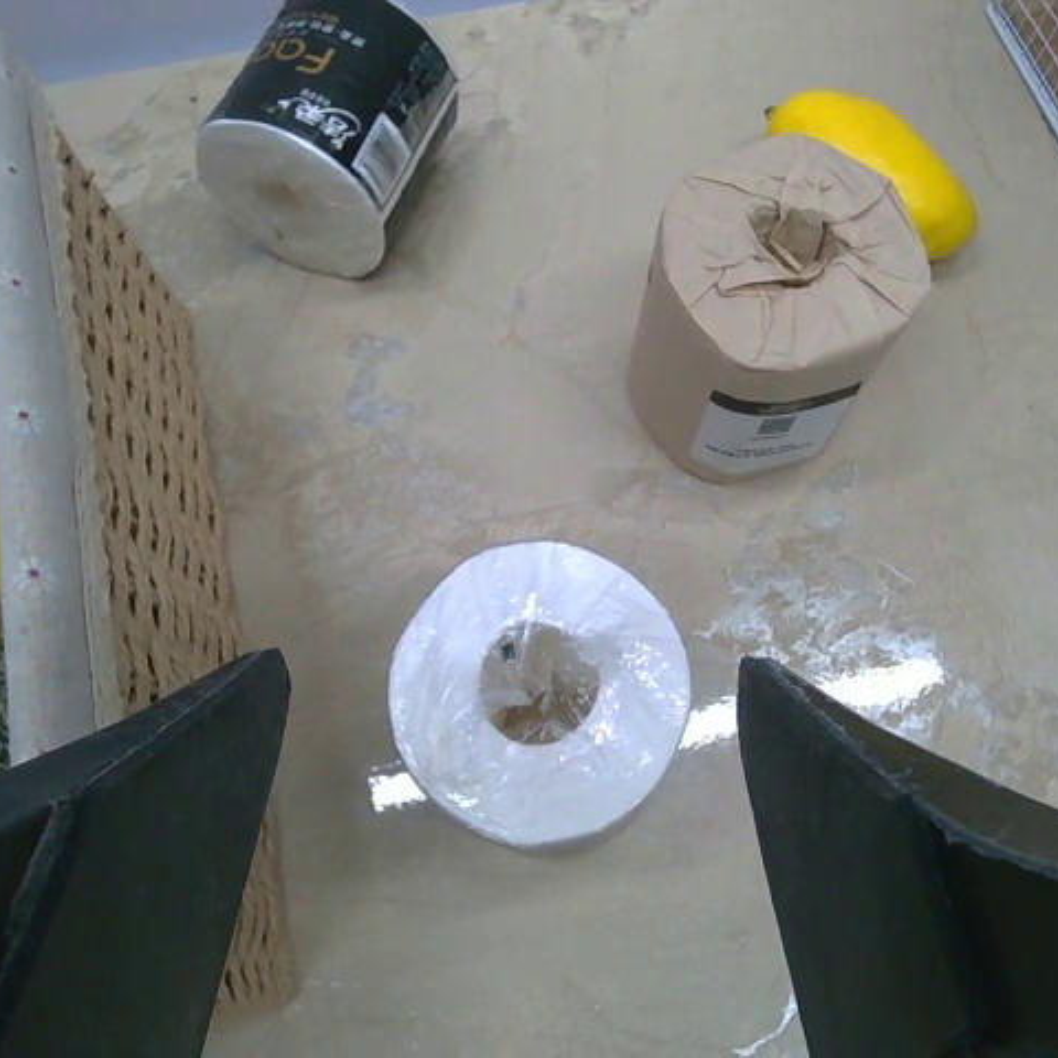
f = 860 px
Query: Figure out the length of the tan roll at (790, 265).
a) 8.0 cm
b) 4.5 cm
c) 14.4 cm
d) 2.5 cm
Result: c
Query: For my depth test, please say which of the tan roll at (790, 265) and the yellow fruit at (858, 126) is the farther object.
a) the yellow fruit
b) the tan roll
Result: a
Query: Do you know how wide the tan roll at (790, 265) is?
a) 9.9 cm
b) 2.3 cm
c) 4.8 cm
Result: a
